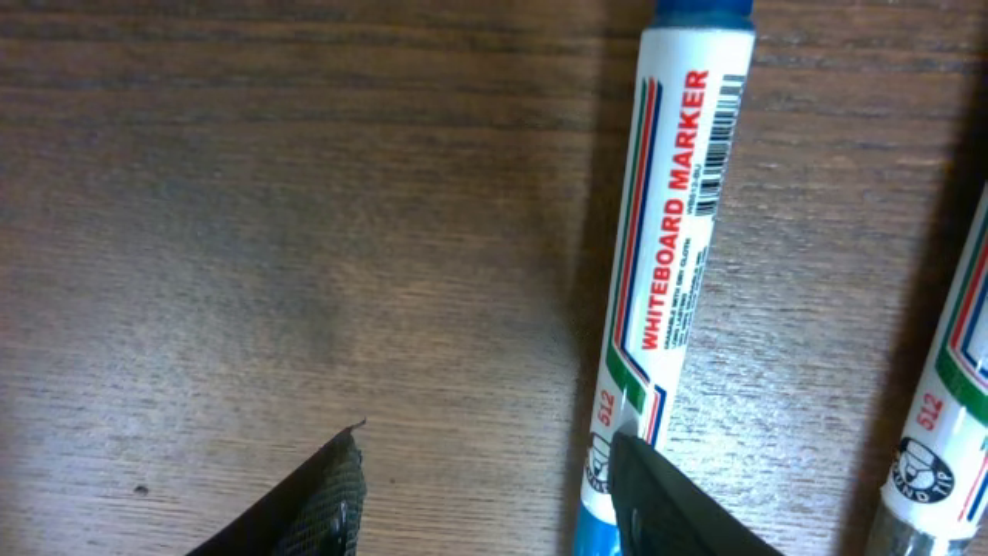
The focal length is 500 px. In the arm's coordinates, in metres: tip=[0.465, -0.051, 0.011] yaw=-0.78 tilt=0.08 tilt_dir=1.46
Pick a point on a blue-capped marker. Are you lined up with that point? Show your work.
Blue-capped marker: pixel (698, 39)
Where the gripper would land: (493, 399)
Error right in the image ≈ 0.030 m
Error up in the image ≈ 0.073 m
Image right, in the arm's axes = (cos(yaw), sin(yaw)) = (cos(-0.78), sin(-0.78)) = (0.711, -0.703)
Image up, in the arm's axes = (-sin(yaw), cos(yaw)) = (0.703, 0.711)
Move = error right × image right + error up × image up = 0.030 × (0.711, -0.703) + 0.073 × (0.703, 0.711) = (0.073, 0.031) m
Goal = tip + move = (0.465, -0.051) + (0.073, 0.031) = (0.538, -0.020) m
Distance to move = √(0.073² + 0.031²) = 0.079 m
Lined up (within 0.02 m)? 0.079 ≥ 0.02, so no
